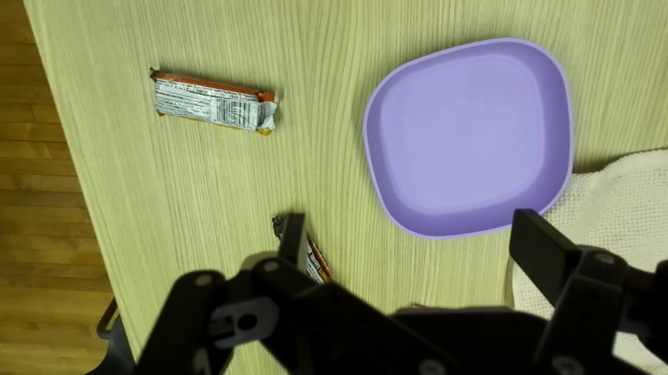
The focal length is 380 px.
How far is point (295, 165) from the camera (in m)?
0.406
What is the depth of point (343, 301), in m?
0.090
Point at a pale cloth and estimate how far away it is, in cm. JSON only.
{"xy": [626, 214], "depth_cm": 39.6}
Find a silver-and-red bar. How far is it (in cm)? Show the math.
Position in the image: (209, 103)
Edge pixels: (154, 90), (274, 113)
Size in pixels = sqrt((274 - 154)^2 + (113 - 90)^2) = 122 px
True size: about 11.3 cm
Depth = focal length * true size / size in pixels = 380 * 11.3 / 122 = 35.2 cm
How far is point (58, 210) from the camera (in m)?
1.306
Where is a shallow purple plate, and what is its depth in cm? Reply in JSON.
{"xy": [462, 138], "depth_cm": 38.0}
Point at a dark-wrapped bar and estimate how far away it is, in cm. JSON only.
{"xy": [320, 263], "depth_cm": 43.8}
